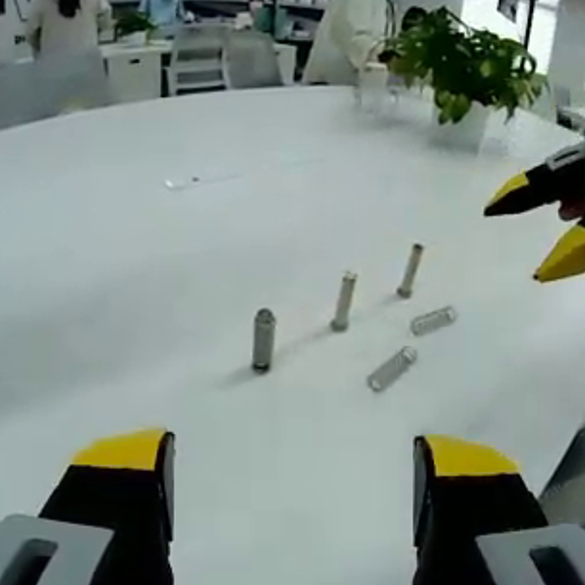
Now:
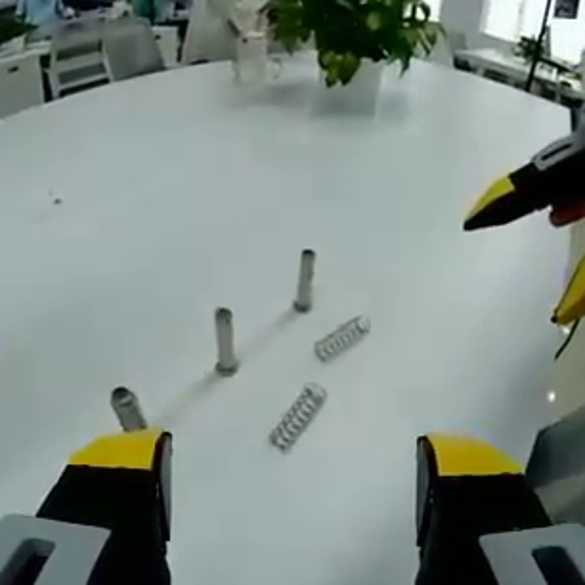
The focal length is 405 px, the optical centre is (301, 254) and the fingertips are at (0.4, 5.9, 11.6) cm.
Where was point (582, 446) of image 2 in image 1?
out of view
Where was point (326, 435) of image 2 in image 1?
[412, 388]
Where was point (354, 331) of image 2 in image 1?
[444, 318]
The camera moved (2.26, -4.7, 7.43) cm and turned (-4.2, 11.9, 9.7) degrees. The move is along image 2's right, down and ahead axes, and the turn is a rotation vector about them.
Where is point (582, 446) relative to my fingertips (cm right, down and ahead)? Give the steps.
Same point in image 1: out of view, so can't triangulate
Depth by eye ≈ 21.2 cm
Right of the camera ≈ 19.9 cm
Down from the camera ≈ 13.6 cm
From the fingertips = (right, down, depth) - fingertips = (19.9, 13.6, 21.2) - (0.4, 5.9, 11.6) = (19.5, 7.7, 9.6) cm
If I closed now, would that point be between the fingertips? no
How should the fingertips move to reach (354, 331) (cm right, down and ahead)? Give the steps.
Same point in image 1: (444, 318)
Lens distortion: small
Corrected for the turn = (444, 318) rotated by (4.2, -11.9, -9.7) degrees = (360, 269)
Disparity in y = 269 - 331 = -62 px
Pixels from centre = 269 - 254 = 15 px
Depth = (focal length × move down - pixels from centre × move ahead) / disparity = (405 × (-4.7) - 15 × 7.43) / (-62) = (-1903.5 - 111.45) / (-62) = -2014.95 / (-62) = 32.5 cm
Right of the camera ≈ 4.3 cm
Down from the camera ≈ 6.3 cm
From the fingertips = (right, down, depth) - fingertips = (4.3, 6.3, 32.5) - (0.4, 5.9, 11.6) = (3.9, 0.4, 20.9) cm
If I closed now, would that point be between the fingertips? no
